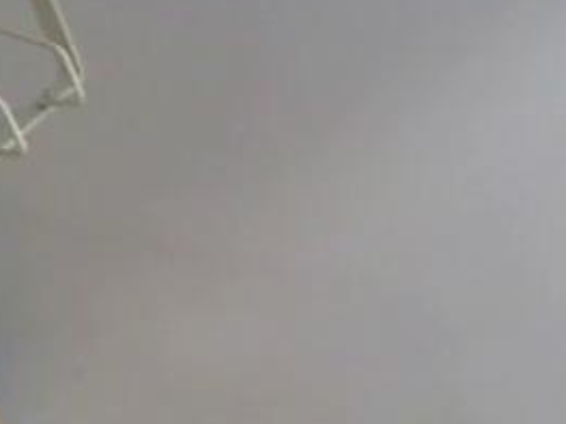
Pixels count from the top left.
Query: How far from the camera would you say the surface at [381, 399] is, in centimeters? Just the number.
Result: 68.9
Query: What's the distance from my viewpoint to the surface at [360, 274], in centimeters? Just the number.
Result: 69.4
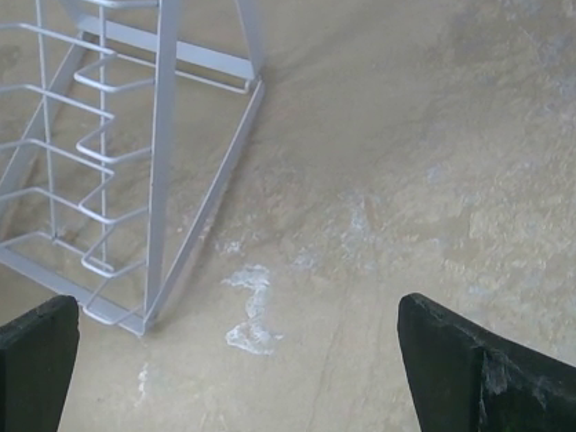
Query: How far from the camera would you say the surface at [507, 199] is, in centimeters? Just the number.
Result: 33.7
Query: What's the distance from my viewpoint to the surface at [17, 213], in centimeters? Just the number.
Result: 40.7
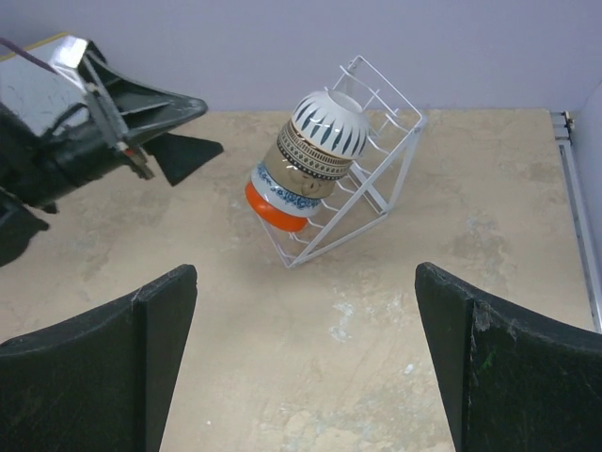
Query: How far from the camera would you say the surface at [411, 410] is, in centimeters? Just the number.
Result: 49.6
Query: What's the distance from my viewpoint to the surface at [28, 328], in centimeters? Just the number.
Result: 64.7
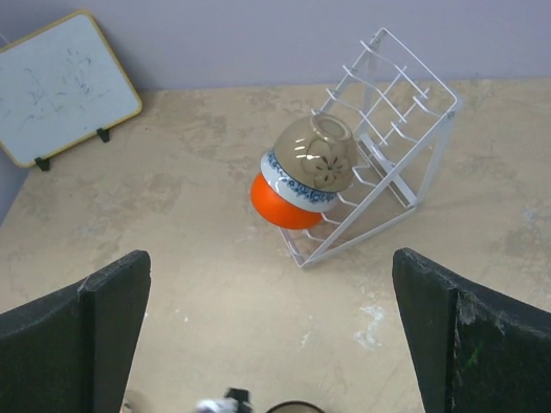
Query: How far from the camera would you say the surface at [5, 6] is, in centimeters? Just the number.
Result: 79.9
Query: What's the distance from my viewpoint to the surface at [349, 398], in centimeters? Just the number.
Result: 51.5
